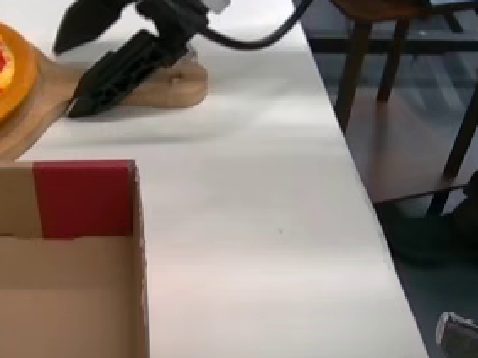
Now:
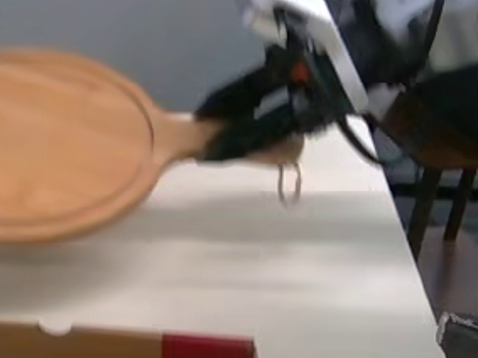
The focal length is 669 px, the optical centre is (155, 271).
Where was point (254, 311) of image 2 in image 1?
[145, 144]
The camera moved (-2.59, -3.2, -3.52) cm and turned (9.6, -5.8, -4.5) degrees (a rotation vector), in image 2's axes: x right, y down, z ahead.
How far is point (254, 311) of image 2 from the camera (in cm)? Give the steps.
Match in image 1: (145, 144)
Lens distortion: small
Corrected for the turn = (145, 144) rotated by (-9.6, 5.8, 4.5) degrees = (218, 260)
Disparity in y = 260 - 311 = -51 px
Pixels from centre = 260 - 271 = -11 px
Depth = (focal length × move down - pixels from centre × move ahead) / disparity = (669 × (-3.2) - (-11) × (-3.52)) / (-51) = (-2140.8 - 38.72) / (-51) = -2179.52 / (-51) = 42.7 cm
